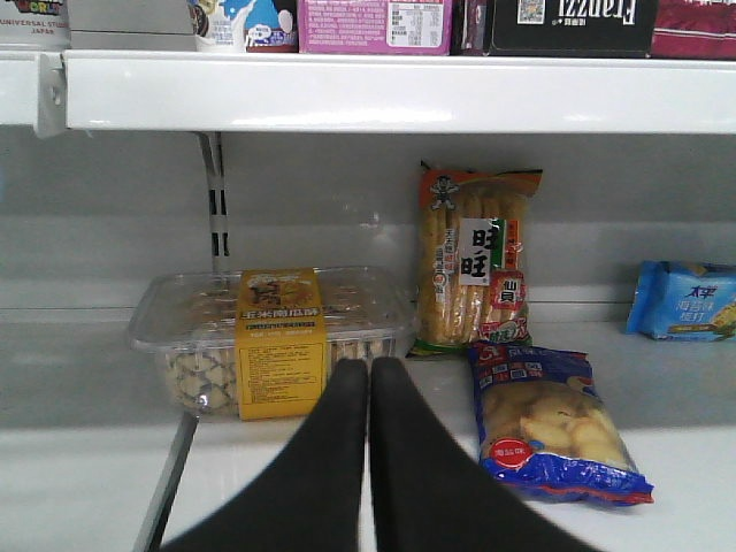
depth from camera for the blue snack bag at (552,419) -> Around 448 millimeters.
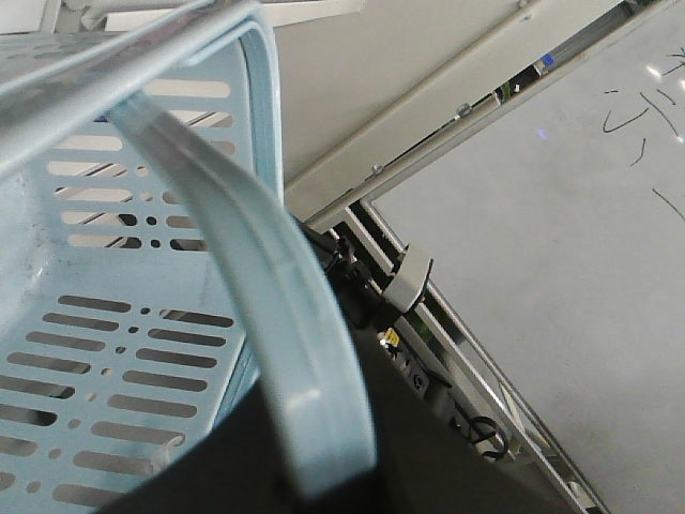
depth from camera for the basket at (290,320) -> Around 72 millimeters.
